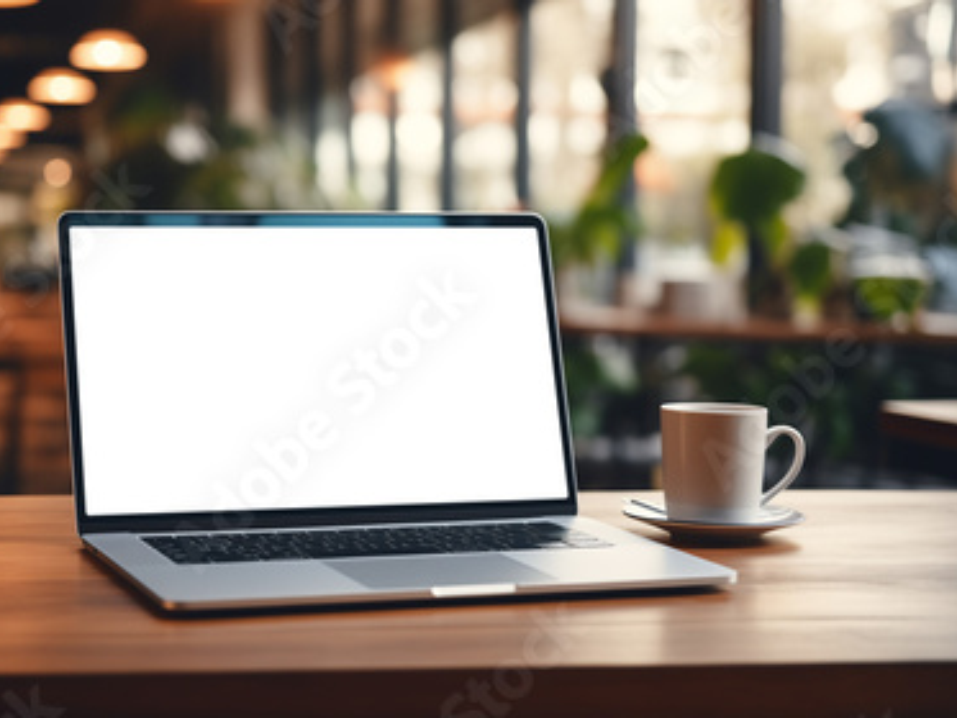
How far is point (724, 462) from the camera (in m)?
1.132
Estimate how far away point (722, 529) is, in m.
1.118
